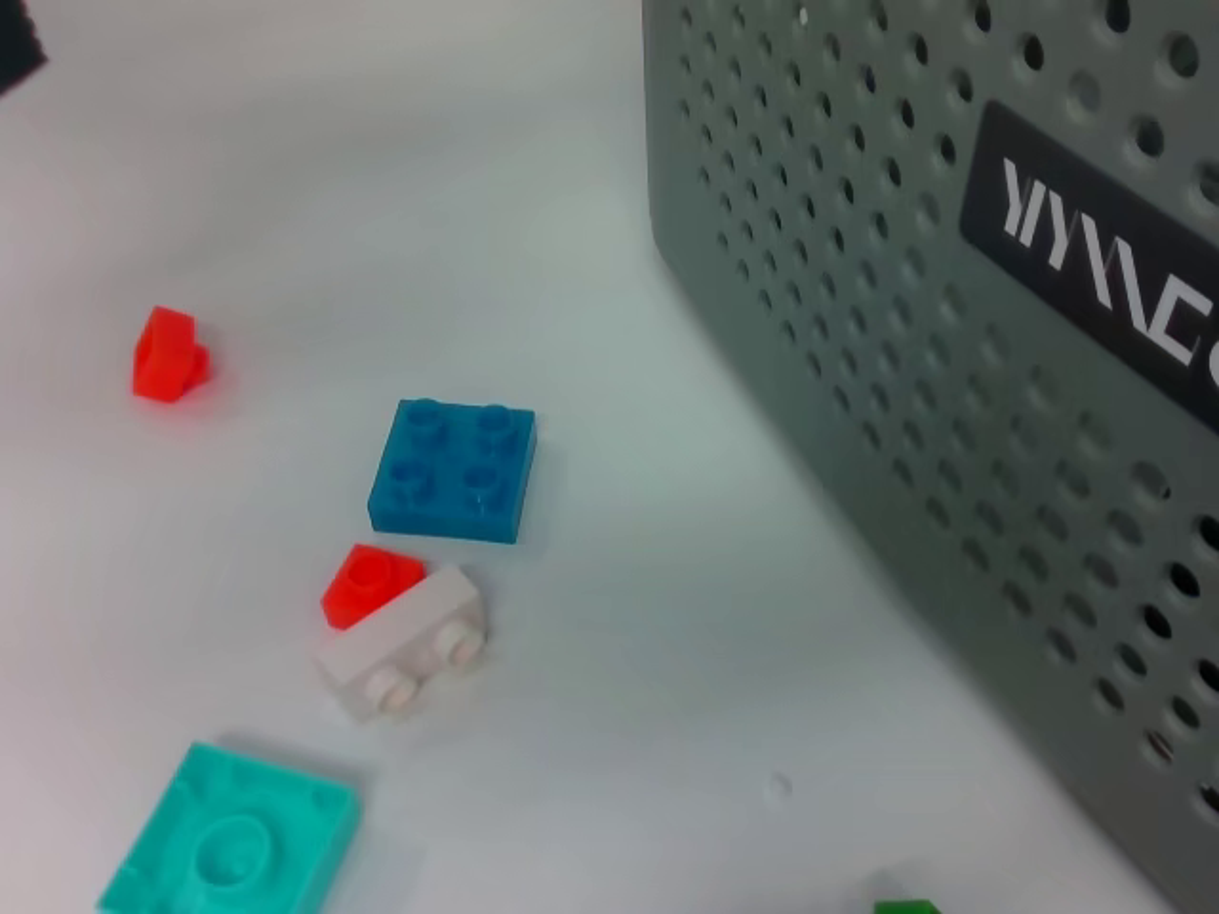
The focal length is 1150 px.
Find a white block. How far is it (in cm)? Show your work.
Location: (374, 665)
Edge pixels: (336, 693), (480, 601)
Apparent span = √((480 - 336)² + (693 - 601)²) = 171 px
Actual span ≈ 3.2 cm
Distance = focal length · actual span / apparent span = 1150 · 3.2 / 171 = 21.5 cm
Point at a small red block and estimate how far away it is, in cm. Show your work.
Location: (374, 576)
Edge pixels: (323, 606), (399, 556)
Apparent span = √((399 - 323)² + (606 - 556)²) = 91 px
Actual span ≈ 1.7 cm
Distance = focal length · actual span / apparent span = 1150 · 1.7 / 91 = 21.5 cm
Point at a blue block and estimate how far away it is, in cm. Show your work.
Location: (248, 836)
Edge pixels: (146, 826), (331, 880)
Apparent span = √((331 - 146)² + (880 - 826)²) = 193 px
Actual span ≈ 3.2 cm
Distance = focal length · actual span / apparent span = 1150 · 3.2 / 193 = 19.1 cm
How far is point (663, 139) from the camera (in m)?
0.245
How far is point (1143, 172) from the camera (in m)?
0.130
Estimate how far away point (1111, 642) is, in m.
0.167
